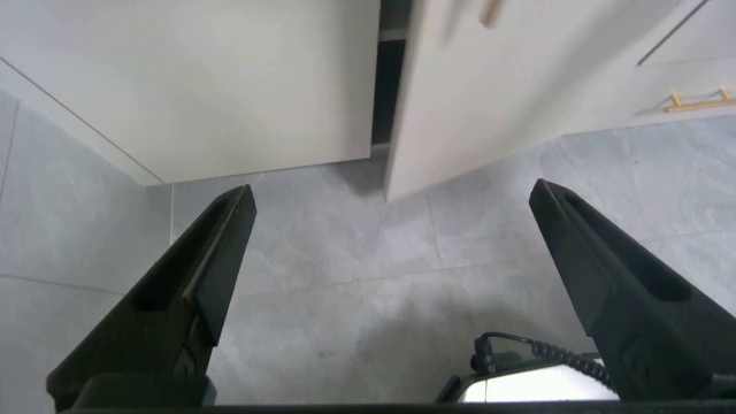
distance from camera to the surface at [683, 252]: 32.6 inches.
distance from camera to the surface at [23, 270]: 16.8 inches.
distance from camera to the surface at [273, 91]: 19.8 inches.
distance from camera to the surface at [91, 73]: 16.6 inches.
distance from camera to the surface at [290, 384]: 27.8 inches.
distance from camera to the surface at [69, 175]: 20.3 inches.
